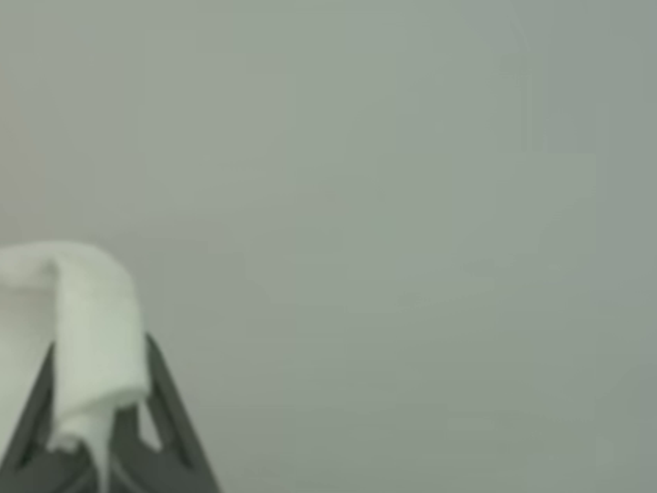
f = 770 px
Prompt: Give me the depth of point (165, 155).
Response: about 10.9in

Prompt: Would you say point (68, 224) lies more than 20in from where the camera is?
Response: no

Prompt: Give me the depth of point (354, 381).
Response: about 13.4in

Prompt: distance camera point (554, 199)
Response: about 12.3in

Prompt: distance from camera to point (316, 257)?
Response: about 12.1in

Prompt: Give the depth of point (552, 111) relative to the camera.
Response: about 11.6in

